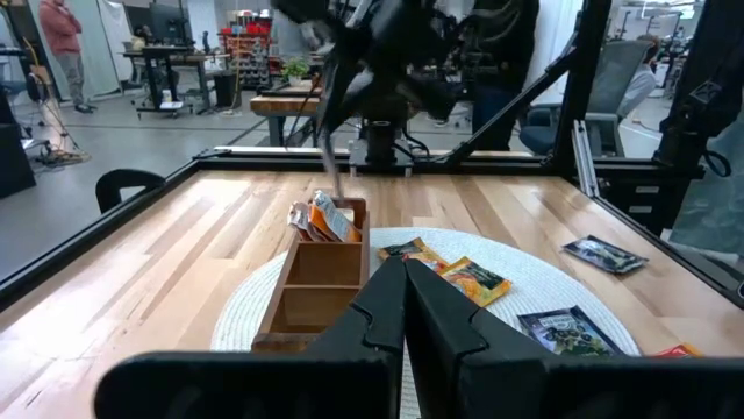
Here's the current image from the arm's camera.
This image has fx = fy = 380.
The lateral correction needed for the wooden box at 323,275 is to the left.
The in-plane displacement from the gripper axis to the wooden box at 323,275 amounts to 63 millimetres left and 133 millimetres down.
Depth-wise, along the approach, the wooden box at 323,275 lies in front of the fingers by 239 millimetres.
